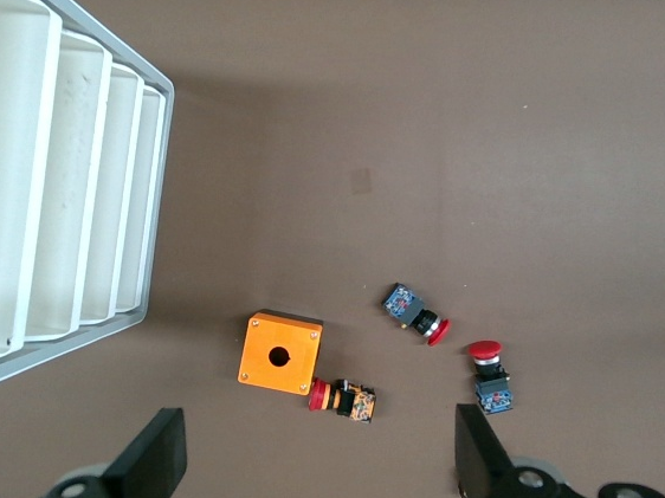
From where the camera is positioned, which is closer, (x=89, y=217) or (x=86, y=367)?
(x=89, y=217)

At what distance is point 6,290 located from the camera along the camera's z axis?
0.338 m

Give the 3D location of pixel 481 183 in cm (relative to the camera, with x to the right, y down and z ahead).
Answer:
(17.7, -7.8, 53.9)

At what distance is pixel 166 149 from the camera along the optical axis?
0.553 m

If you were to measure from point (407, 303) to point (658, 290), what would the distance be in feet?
1.014

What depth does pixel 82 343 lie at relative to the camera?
431 mm

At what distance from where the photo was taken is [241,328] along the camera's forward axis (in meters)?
0.558

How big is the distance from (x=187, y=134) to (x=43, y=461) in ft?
1.433

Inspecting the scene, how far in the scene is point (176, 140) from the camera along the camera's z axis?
55.3 cm

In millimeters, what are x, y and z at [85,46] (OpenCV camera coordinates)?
(-210, -173, 395)

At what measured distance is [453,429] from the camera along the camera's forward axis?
552mm

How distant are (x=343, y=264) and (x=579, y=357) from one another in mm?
307

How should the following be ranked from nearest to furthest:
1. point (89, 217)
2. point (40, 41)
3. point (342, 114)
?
point (40, 41)
point (89, 217)
point (342, 114)

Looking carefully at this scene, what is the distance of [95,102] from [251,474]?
447 millimetres

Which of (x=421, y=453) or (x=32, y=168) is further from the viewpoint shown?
(x=421, y=453)

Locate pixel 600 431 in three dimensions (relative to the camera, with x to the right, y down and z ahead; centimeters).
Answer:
(32.7, 22.3, 54.5)

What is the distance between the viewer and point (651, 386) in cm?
54.0

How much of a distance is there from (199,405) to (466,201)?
405 millimetres

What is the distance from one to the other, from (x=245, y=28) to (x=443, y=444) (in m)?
0.553

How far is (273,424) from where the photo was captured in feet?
1.839

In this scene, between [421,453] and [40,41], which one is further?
[421,453]

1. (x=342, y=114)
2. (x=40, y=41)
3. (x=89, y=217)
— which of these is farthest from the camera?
(x=342, y=114)

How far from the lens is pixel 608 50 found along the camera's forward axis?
20.73 inches
